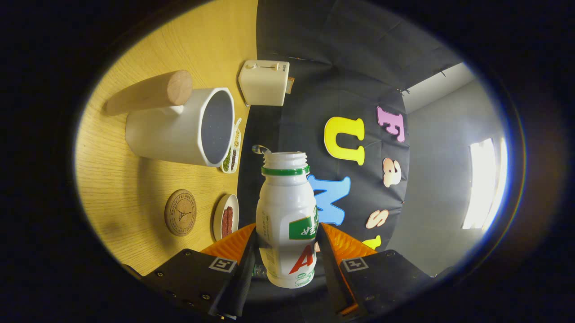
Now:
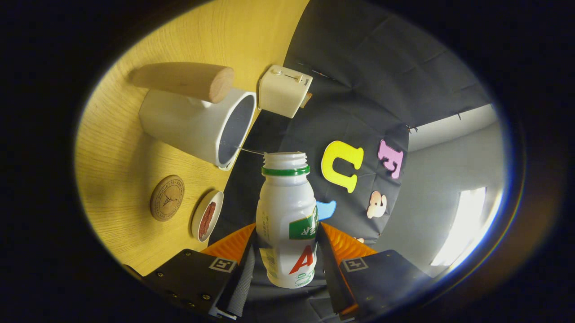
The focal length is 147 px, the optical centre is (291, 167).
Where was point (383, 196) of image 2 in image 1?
[395, 162]
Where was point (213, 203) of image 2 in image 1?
[229, 208]
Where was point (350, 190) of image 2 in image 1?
[360, 162]
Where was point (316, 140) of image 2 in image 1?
[313, 121]
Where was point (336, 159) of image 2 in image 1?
[337, 134]
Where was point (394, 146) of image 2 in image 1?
[392, 111]
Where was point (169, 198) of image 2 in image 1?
[182, 212]
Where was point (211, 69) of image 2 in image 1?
[166, 76]
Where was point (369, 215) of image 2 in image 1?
[386, 184]
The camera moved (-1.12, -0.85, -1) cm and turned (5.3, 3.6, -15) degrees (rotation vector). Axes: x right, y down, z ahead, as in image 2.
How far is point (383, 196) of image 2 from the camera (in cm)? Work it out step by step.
Match in image 1: (395, 162)
Lens distortion: too large to triangulate
Estimated depth ≈ 102.7 cm
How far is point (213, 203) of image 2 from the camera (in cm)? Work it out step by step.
Match in image 1: (229, 208)
Lens distortion: too large to triangulate
Estimated depth ≈ 40.4 cm
